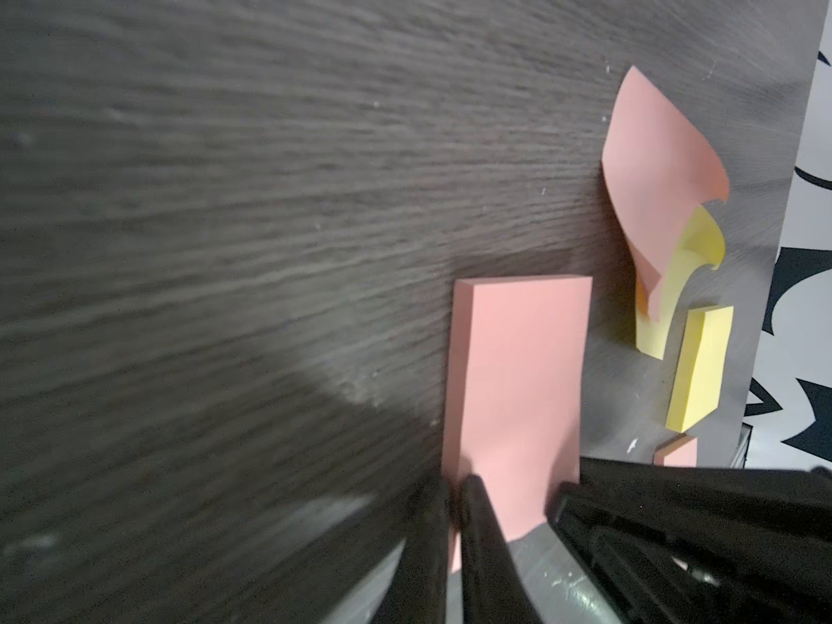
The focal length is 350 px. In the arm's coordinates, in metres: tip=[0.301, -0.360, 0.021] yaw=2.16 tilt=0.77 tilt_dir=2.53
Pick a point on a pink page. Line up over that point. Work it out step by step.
Pink page: pixel (520, 319)
Going straight down, the gripper lands at: (445, 494)
Gap right in the image ≈ 0.015 m
Gap up in the image ≈ 0.046 m
Image right, in the arm's axes = (cos(yaw), sin(yaw)) = (cos(2.16), sin(2.16)) = (-0.556, 0.831)
Image up, in the arm's axes = (-sin(yaw), cos(yaw)) = (-0.831, -0.556)
Move = gap right * image right + gap up * image up = 0.015 * (-0.556, 0.831) + 0.046 * (-0.831, -0.556) = (-0.047, -0.013) m
Target = tip + move = (0.301, -0.360) + (-0.047, -0.013) = (0.254, -0.373) m
Distance to move = sqrt((-0.047)^2 + (-0.013)^2) = 0.049 m
Already lined up (within 0.02 m)? 0.049 >= 0.02, so no
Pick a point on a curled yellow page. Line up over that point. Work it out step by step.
Curled yellow page: pixel (700, 248)
Going straight down, the gripper lands at: (445, 494)
Gap right in the image ≈ 0.161 m
Gap up in the image ≈ 0.055 m
Image right, in the arm's axes = (cos(yaw), sin(yaw)) = (cos(2.16), sin(2.16)) = (-0.556, 0.831)
Image up, in the arm's axes = (-sin(yaw), cos(yaw)) = (-0.831, -0.556)
Move = gap right * image right + gap up * image up = 0.161 * (-0.556, 0.831) + 0.055 * (-0.831, -0.556) = (-0.135, 0.103) m
Target = tip + move = (0.301, -0.360) + (-0.135, 0.103) = (0.166, -0.257) m
Distance to move = sqrt((-0.135)^2 + 0.103^2) = 0.170 m
Already lined up (within 0.02 m)? 0.170 >= 0.02, so no
